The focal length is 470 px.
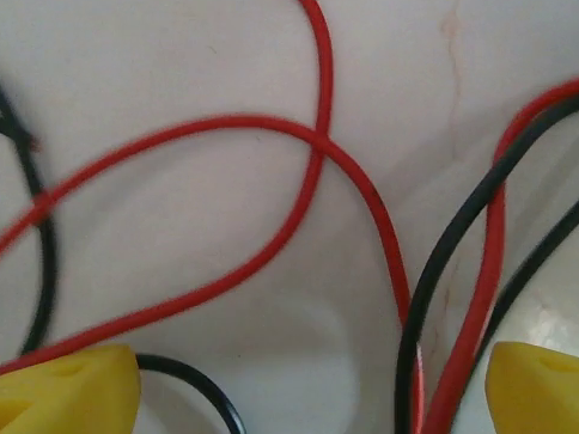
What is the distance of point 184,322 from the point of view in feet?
0.352

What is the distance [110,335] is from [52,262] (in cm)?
2.1

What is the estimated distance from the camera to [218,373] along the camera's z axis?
0.107 metres

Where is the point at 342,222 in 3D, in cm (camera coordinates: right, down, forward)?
(1.2, 0.1, 10.4)

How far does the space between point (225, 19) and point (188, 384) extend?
82 mm

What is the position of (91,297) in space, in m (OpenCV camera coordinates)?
(-0.045, 0.018, 0.108)

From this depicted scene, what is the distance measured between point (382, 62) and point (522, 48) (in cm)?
3.1

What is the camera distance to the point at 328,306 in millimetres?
105

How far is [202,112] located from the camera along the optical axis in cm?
10.4

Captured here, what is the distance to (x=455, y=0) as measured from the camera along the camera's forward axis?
3.91 inches

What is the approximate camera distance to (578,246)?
0.100 m

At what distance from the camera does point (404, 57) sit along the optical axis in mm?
101

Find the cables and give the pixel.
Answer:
(321,61)

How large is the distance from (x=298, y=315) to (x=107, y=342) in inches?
1.72

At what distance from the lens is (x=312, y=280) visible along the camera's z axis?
0.105 meters
